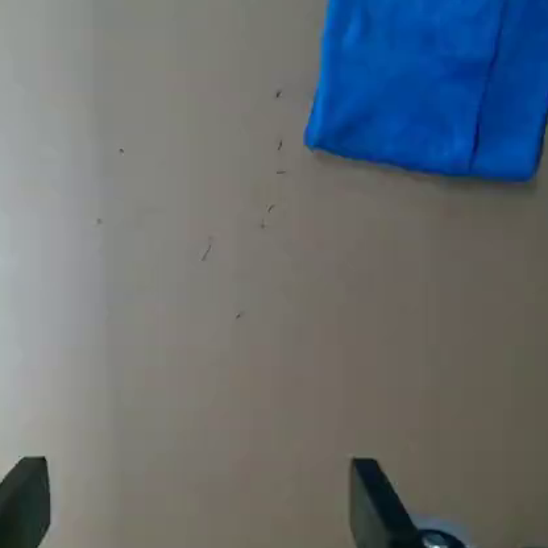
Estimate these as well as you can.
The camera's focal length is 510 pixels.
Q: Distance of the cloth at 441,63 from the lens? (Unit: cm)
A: around 35.3cm
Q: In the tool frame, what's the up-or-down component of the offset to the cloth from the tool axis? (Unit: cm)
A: 18.4cm up
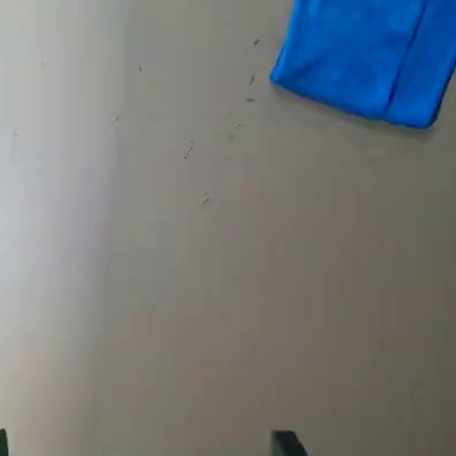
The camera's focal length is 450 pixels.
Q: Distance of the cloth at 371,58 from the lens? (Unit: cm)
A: around 43.8cm
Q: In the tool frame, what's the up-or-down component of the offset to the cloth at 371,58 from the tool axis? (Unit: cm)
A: 23.8cm up
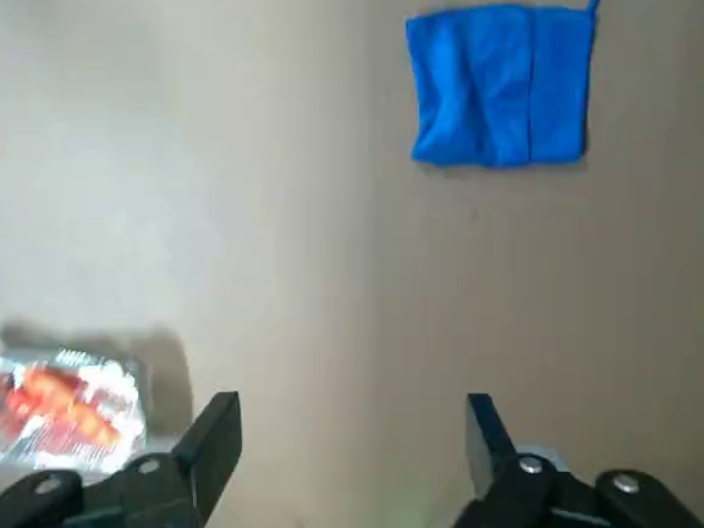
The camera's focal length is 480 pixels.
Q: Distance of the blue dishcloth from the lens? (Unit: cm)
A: around 44.5cm
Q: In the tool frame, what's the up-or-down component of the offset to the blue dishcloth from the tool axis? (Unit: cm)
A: 17.8cm up
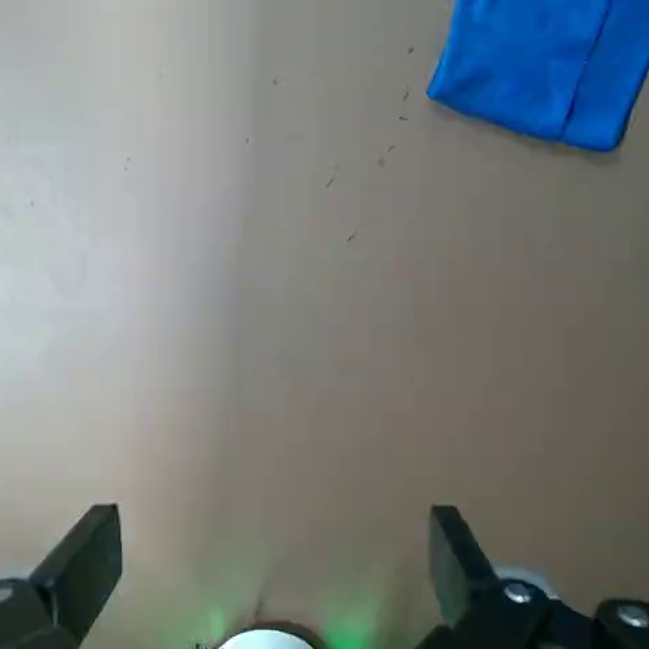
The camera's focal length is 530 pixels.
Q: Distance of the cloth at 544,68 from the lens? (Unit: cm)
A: around 43.8cm
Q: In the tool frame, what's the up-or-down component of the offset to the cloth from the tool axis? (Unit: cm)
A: 23.9cm up
